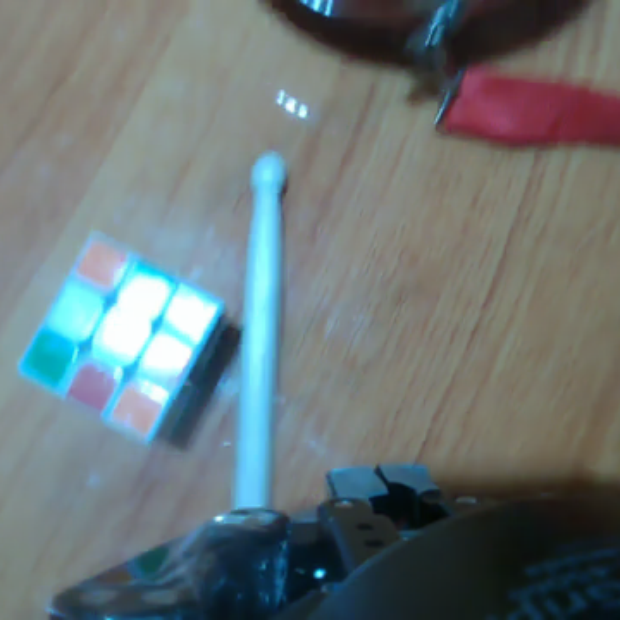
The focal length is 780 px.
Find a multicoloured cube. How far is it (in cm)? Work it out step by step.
Position in the image: (121, 350)
Endpoints: (92, 409), (166, 275)
Span in the image = √((166 − 92)² + (409 − 275)²) = 153 px
Actual span ≈ 5.4 cm
Distance from the camera = focal length × actual span ÷ span in the image = 780 × 5.4 ÷ 153 = 27.5 cm
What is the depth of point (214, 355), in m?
0.331
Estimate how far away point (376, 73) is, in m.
0.341
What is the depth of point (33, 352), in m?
0.276
